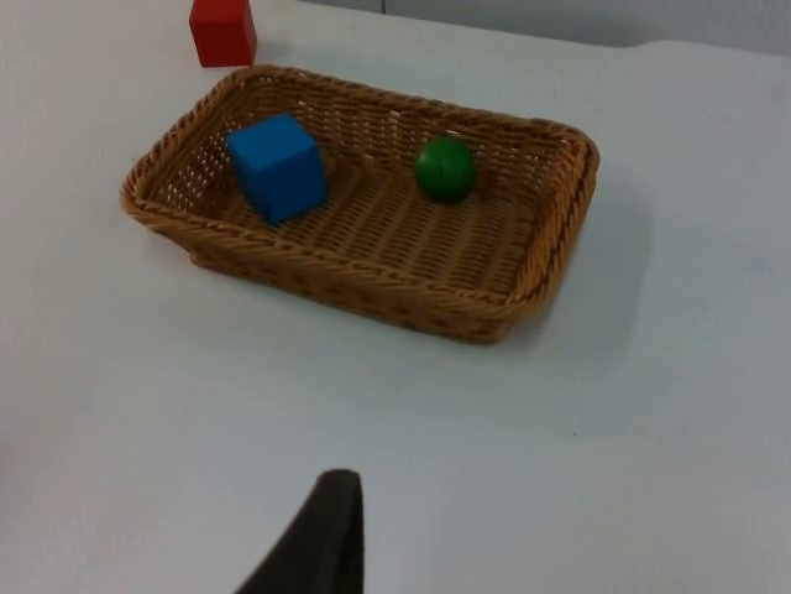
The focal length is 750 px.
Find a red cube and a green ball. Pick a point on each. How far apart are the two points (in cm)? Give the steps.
Red cube: at (220, 24), depth ≈ 67.9 cm
Green ball: at (446, 161), depth ≈ 53.0 cm
Gap across the image ≈ 24.5 cm
Depth gap = 67.9 − 53.0 = 14.9 cm
Straight-line distance = √(gap across the image² + depth gap²) = √(24.5² + 14.9²) = 28.7 cm
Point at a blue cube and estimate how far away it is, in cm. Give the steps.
Location: (276, 157)
Edge pixels: (260, 121), (298, 214)
Size in the image = √((298 − 260)² + (214 − 121)²) = 100 px
True size ≈ 7.0 cm
Depth = focal length × true size / size in the image = 750 × 7.0 / 100 = 52.5 cm
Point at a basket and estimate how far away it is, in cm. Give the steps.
Location: (460, 271)
Edge pixels: (146, 156), (573, 244)
Size in the image = √((573 − 146)² + (244 − 156)²) = 436 px
True size ≈ 29.3 cm
Depth = focal length × true size / size in the image = 750 × 29.3 / 436 = 50.4 cm
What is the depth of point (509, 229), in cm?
53.2
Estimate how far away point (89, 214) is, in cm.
58.2
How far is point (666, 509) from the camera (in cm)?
40.8
